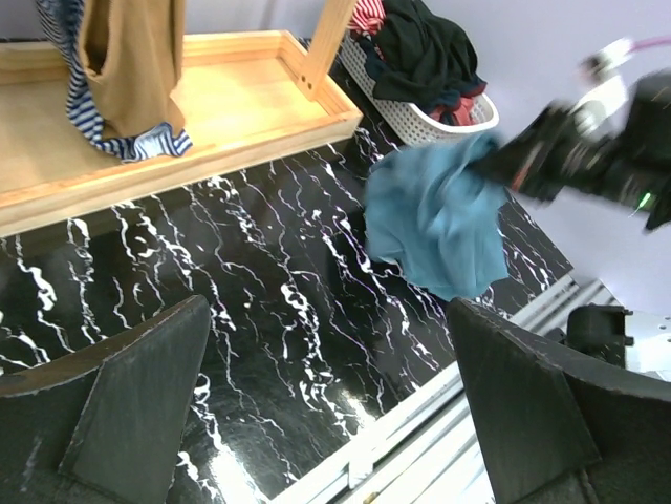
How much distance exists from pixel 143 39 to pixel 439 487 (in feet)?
1.827

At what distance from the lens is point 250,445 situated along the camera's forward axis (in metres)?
0.415

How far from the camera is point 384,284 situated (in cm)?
59.5

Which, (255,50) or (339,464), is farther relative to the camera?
(255,50)

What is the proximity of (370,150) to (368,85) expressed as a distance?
152 mm

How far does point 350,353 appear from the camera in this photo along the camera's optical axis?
515 mm

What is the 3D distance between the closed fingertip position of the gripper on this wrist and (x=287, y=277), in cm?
39.5

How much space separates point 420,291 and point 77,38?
49.9cm

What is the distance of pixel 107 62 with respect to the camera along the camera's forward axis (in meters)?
0.324

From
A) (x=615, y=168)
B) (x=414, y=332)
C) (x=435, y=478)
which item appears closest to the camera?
(x=615, y=168)

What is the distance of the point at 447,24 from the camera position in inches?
28.56

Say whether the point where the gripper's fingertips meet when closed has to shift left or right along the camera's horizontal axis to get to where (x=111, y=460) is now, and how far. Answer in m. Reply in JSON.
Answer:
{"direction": "left", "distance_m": 0.045}

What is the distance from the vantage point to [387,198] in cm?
55.0

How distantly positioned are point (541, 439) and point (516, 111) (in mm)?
872

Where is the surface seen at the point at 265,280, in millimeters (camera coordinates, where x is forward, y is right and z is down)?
(523, -91, 32)

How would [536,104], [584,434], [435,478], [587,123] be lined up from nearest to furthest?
[584,434]
[587,123]
[435,478]
[536,104]

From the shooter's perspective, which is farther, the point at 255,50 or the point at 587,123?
the point at 255,50

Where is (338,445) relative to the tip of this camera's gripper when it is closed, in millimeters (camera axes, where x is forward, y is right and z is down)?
(299, 3, 190)

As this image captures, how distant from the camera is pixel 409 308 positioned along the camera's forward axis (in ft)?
1.936

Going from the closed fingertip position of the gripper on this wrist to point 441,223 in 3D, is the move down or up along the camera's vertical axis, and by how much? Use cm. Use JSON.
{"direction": "up", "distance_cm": 5.9}

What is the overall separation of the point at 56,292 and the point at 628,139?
0.579 meters

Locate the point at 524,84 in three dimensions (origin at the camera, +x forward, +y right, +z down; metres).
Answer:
(0.799, 0.370, -0.337)

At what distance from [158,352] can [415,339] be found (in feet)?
1.618

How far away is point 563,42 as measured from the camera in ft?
2.390

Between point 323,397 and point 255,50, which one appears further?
point 255,50

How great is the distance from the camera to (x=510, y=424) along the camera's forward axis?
0.327 ft

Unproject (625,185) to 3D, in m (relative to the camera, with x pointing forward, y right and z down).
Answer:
(0.381, 0.272, -0.066)
